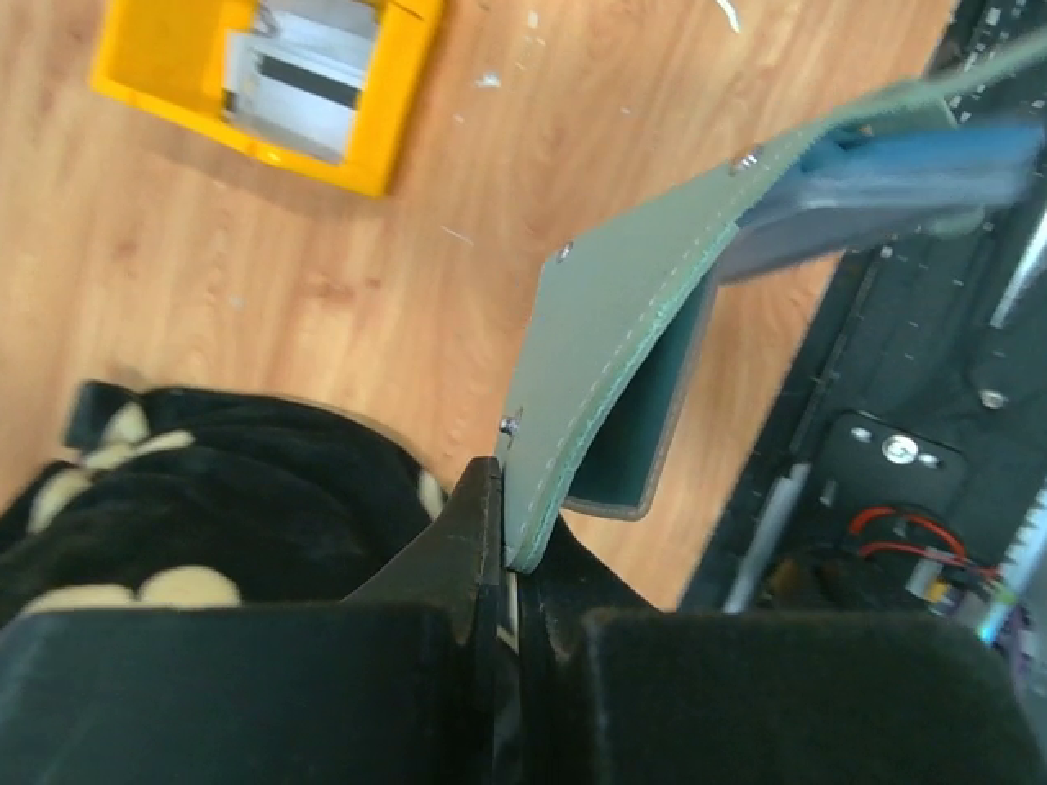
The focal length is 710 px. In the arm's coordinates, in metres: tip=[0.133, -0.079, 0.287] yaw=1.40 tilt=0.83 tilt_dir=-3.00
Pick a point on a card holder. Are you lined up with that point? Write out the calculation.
Card holder: pixel (625, 336)
Going straight down, the gripper lands at: (672, 389)
Gap right in the picture ~ 0.031 m, ignoring height (the point only appears left of the landing spot because of the viewpoint)
Gap up in the picture ~ 0.033 m
Picture right, in the arm's axes = (cos(yaw), sin(yaw)) = (cos(1.40), sin(1.40)) = (0.170, 0.985)
Picture up, in the arm's axes = (-sin(yaw), cos(yaw)) = (-0.985, 0.170)
Move = gap right * picture right + gap up * picture up = 0.031 * (0.170, 0.985) + 0.033 * (-0.985, 0.170) = (-0.027, 0.036) m
New position = tip + move = (0.133, -0.079) + (-0.027, 0.036) = (0.106, -0.043) m
Length of the move = sqrt((-0.027)**2 + 0.036**2) = 0.045 m
Lined up (within 0.02 m)? 0.045 >= 0.02, so no
